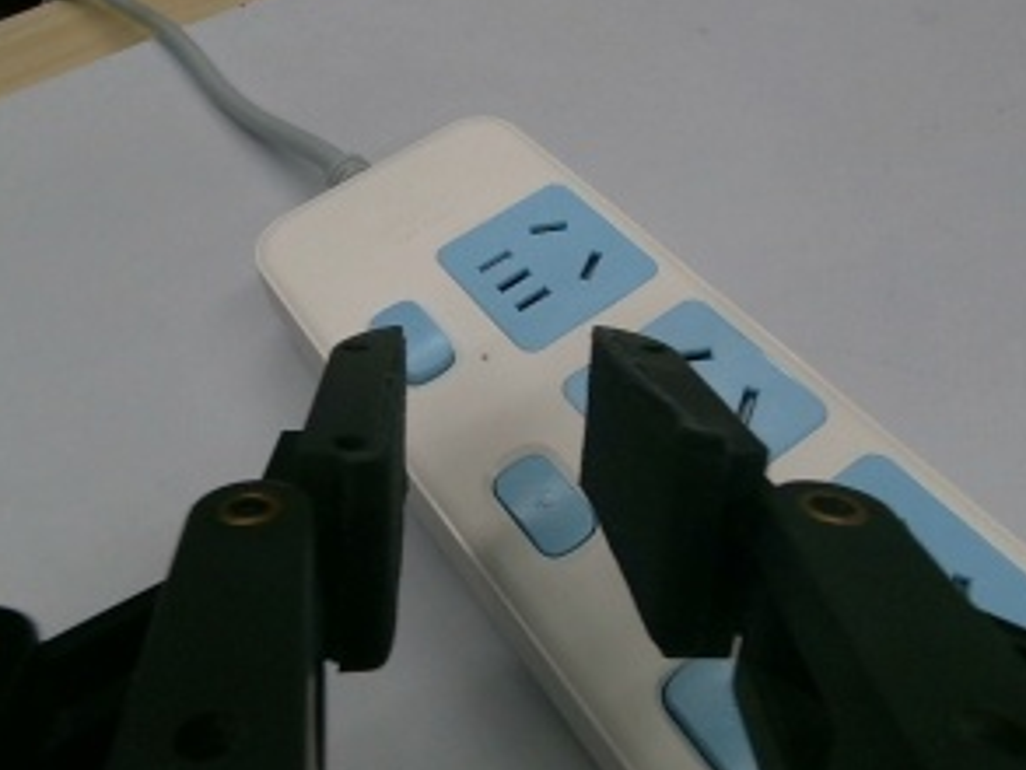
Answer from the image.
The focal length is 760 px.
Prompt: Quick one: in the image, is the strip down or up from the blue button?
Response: up

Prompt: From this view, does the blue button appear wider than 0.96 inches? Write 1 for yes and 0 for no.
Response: 0

